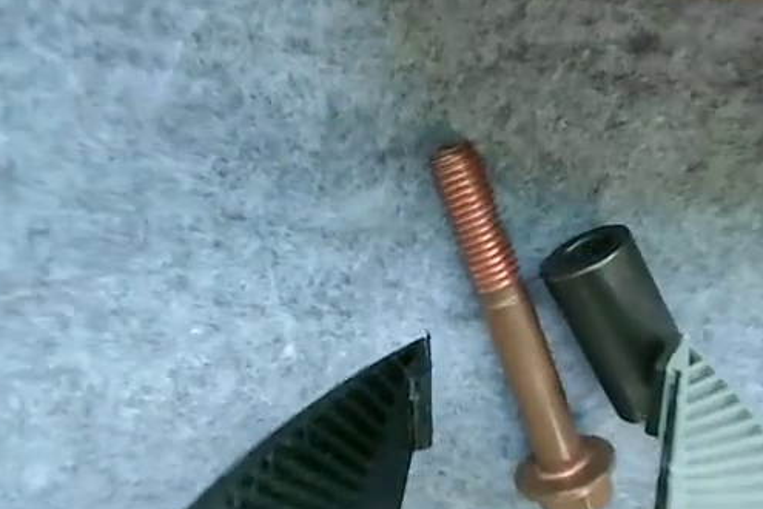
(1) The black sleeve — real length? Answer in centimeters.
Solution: 3.0 cm or so.
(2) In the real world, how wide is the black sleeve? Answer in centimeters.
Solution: 1.6 cm wide.
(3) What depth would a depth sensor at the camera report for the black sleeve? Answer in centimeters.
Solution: The camera is 11.6 cm from the black sleeve.
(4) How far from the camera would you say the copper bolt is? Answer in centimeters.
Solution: 12.2 cm.
